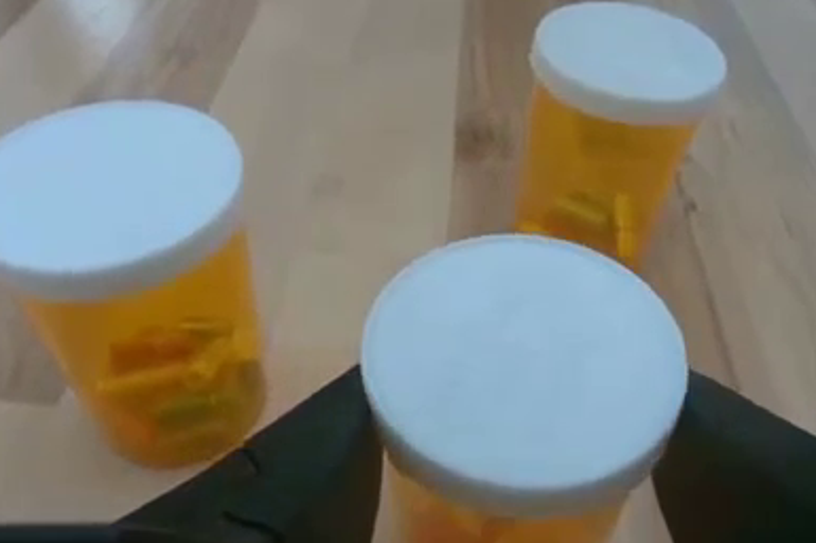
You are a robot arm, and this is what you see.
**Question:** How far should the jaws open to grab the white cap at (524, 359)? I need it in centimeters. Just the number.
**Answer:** 4.4

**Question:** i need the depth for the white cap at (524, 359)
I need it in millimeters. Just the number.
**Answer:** 95

